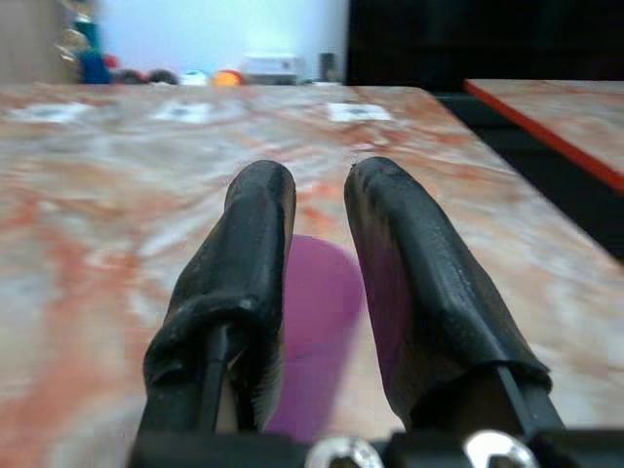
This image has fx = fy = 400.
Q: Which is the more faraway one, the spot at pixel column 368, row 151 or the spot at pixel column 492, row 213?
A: spot at pixel column 368, row 151
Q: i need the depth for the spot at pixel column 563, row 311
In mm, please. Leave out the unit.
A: 280
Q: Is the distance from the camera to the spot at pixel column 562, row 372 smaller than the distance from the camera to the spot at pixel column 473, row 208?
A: yes
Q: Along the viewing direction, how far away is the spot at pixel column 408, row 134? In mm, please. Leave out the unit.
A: 607
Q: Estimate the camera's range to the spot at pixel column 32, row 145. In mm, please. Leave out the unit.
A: 541
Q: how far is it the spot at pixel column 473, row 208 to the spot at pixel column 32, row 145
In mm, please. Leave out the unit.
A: 572
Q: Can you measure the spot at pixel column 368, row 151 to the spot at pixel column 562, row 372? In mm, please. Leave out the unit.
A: 365
